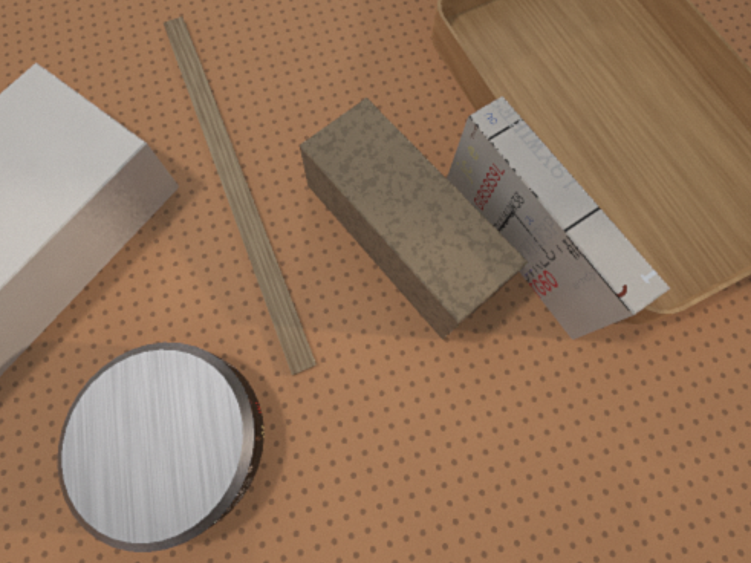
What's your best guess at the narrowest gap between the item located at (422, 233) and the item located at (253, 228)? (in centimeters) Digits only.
3.2
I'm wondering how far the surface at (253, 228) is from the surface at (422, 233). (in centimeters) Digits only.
10.1
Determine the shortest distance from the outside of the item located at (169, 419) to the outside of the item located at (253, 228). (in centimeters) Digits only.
2.0
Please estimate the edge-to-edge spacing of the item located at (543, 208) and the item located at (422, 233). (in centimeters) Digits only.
1.3
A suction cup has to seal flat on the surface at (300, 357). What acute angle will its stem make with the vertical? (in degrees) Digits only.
0
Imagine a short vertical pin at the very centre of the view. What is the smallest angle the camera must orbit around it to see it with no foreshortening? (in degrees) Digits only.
75
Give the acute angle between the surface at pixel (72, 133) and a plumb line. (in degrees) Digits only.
90
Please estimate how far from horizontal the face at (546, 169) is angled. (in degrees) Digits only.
0
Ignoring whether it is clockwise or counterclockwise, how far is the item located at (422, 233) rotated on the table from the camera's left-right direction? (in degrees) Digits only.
50
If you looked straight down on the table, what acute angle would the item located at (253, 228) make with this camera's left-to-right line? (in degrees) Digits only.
67
